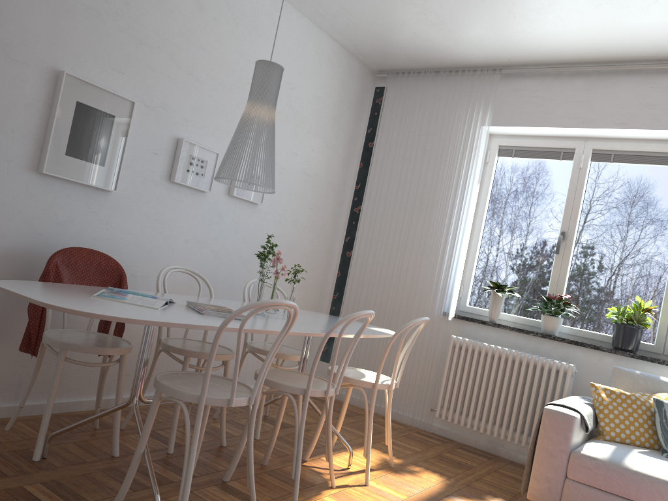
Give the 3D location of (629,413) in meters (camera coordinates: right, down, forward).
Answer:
(1.63, 0.85, 3.20)

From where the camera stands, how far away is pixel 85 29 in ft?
9.81

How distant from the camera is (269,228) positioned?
14.4 ft

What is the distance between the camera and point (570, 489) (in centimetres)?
288

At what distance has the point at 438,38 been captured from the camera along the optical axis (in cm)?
426

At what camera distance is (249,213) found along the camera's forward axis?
4.19 metres

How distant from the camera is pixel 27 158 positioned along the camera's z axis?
112 inches

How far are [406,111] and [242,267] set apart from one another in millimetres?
1973

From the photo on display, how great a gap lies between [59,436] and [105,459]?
35 cm

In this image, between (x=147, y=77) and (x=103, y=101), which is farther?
(x=147, y=77)

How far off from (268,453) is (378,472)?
0.68m

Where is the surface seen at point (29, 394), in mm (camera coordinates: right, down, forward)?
(-1457, 639, 2764)

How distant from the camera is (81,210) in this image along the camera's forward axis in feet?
10.3

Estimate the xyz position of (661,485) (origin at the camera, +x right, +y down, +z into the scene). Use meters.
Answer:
(1.51, 1.04, 2.68)

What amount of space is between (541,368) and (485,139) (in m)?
1.77

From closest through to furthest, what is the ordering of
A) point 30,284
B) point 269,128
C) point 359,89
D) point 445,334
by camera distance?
point 30,284, point 269,128, point 445,334, point 359,89

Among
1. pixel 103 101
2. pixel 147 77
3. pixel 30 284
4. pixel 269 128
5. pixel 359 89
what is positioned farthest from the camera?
pixel 359 89

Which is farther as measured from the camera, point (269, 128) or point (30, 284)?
point (269, 128)

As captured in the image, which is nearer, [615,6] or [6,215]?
[6,215]

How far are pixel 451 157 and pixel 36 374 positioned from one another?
331 centimetres

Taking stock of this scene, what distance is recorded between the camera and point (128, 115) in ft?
10.6

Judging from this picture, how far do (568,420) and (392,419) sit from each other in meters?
1.91

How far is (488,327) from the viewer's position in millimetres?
4374
